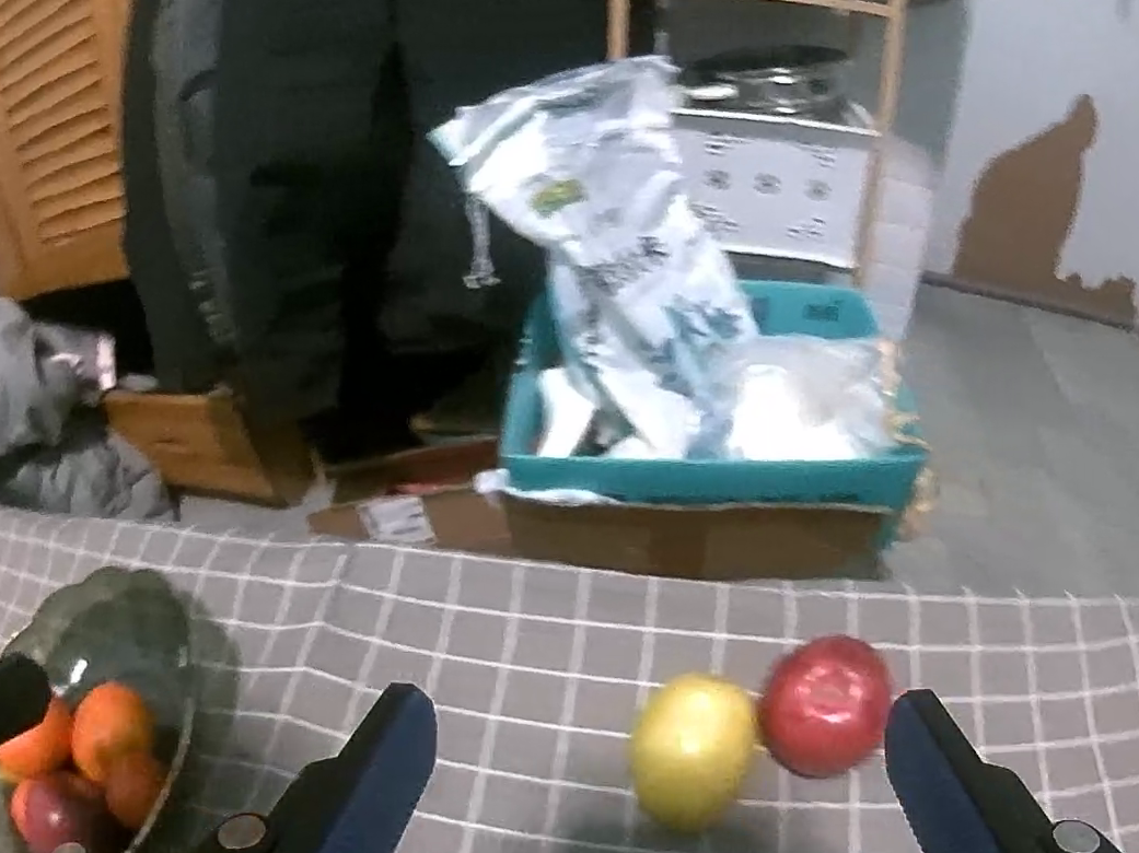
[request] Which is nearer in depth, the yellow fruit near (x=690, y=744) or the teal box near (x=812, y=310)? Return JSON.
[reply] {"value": "yellow fruit"}
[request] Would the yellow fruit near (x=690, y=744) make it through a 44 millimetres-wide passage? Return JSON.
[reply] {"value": false}
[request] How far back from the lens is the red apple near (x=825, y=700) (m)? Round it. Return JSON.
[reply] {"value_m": 0.31}
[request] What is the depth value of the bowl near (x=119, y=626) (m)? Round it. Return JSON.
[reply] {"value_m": 0.37}
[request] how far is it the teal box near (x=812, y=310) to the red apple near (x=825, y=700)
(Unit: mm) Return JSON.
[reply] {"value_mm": 508}
